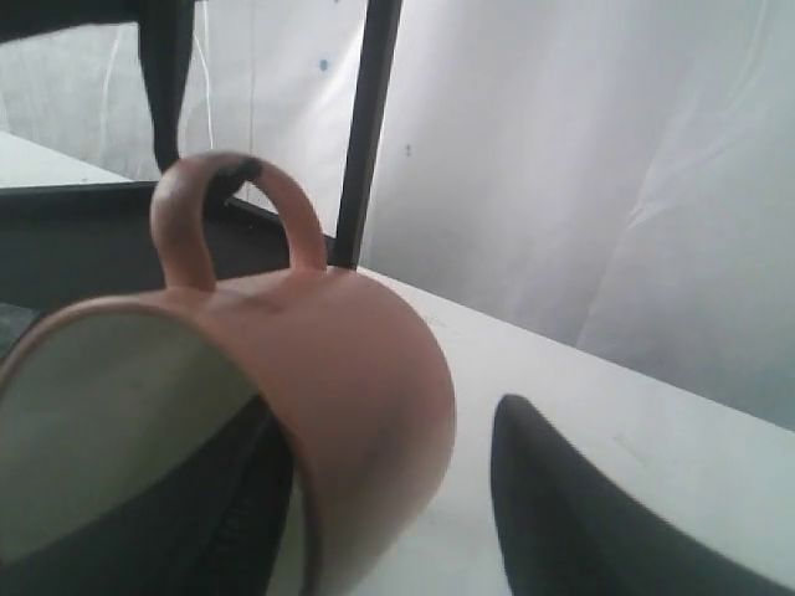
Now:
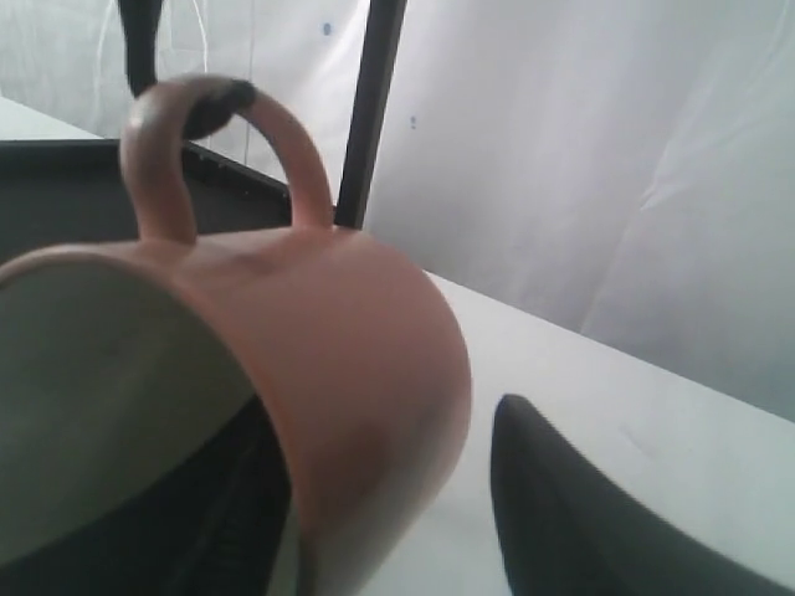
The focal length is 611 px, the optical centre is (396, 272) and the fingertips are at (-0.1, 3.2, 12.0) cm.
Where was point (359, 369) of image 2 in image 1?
[353, 390]
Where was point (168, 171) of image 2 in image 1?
[191, 231]
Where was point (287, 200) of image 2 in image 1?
[286, 243]
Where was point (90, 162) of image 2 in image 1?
[107, 205]
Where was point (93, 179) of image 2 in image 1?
[111, 221]
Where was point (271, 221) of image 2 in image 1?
[273, 260]
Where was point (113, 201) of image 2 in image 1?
[133, 243]
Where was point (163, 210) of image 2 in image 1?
[187, 265]
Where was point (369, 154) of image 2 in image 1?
[364, 187]
